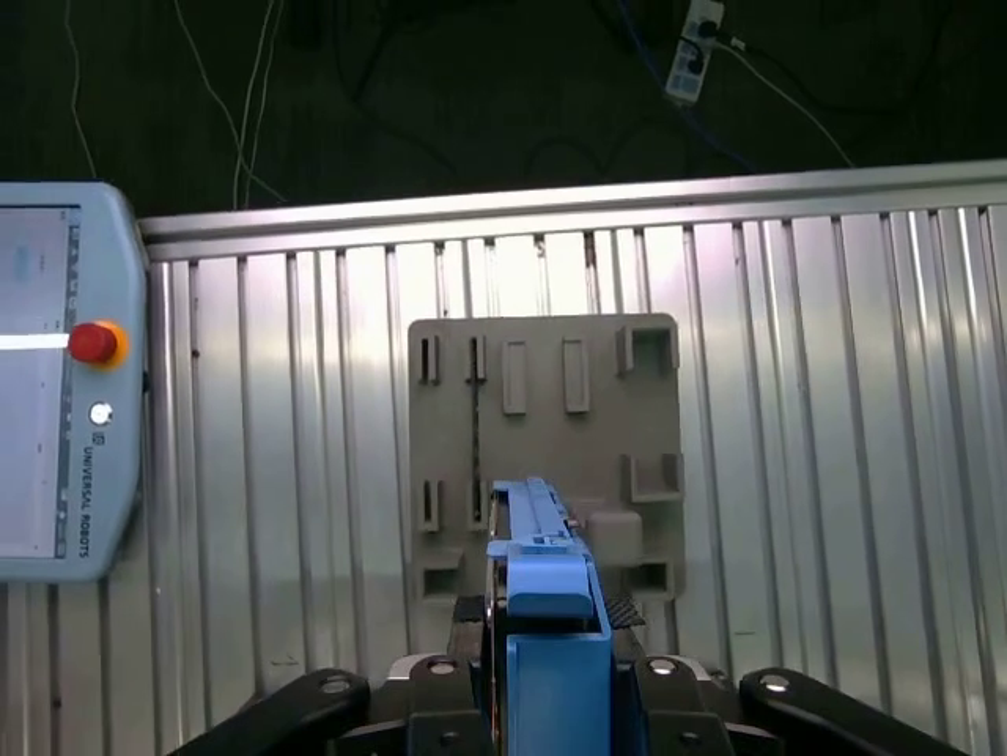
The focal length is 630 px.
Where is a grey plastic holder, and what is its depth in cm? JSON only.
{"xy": [578, 392], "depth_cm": 47.1}
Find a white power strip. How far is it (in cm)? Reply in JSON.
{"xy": [683, 85], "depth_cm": 135.4}
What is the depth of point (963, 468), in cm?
48.1
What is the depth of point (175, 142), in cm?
138.4
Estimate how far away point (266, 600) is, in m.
0.481
